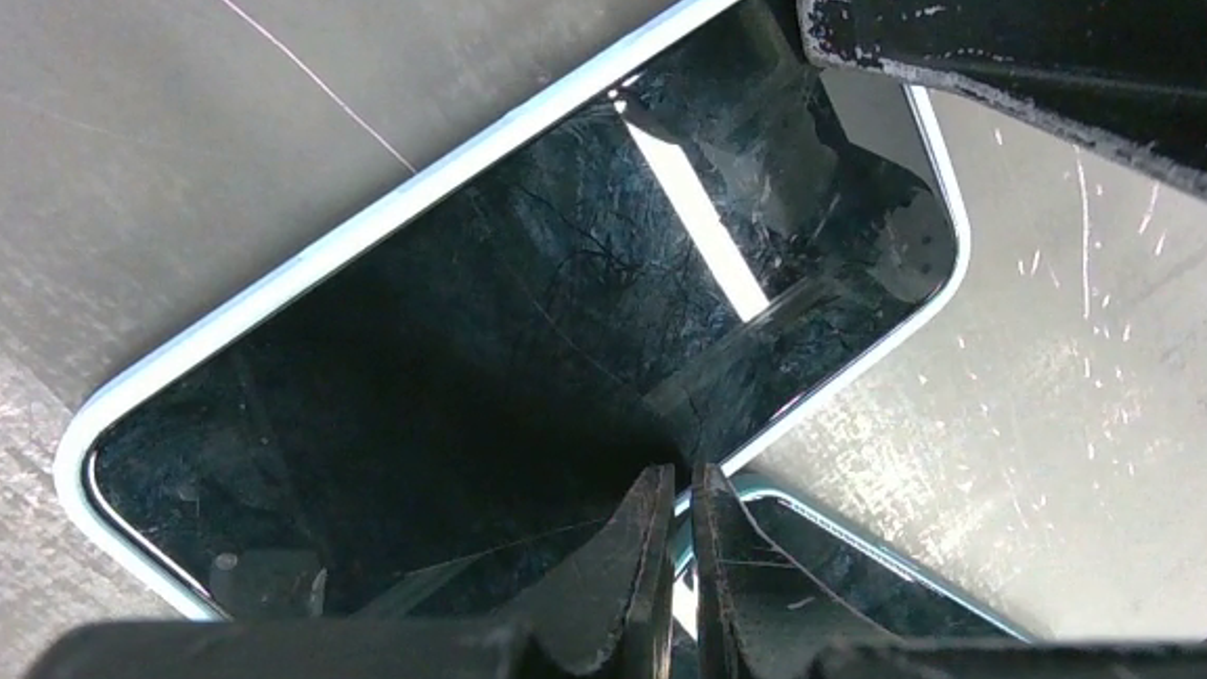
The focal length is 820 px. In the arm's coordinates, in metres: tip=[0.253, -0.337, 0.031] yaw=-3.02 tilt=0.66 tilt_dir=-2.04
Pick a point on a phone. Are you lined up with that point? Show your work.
Phone: at (675, 248)
Going straight down, the gripper lands at: (647, 450)
Error right in the image: about 0.002 m
Error up in the image: about 0.042 m
Image right, in the arm's axes = (cos(yaw), sin(yaw)) = (cos(-3.02), sin(-3.02)) = (-0.993, -0.121)
Image up, in the arm's axes = (-sin(yaw), cos(yaw)) = (0.121, -0.993)
Move = error right * image right + error up * image up = 0.002 * (-0.993, -0.121) + 0.042 * (0.121, -0.993) = (0.003, -0.042) m
New position = tip + move = (0.253, -0.337) + (0.003, -0.042) = (0.256, -0.379) m
Length of the move = sqrt(0.003^2 + (-0.042)^2) = 0.042 m
Lined up (within 0.02 m)? 0.042 >= 0.02, so no
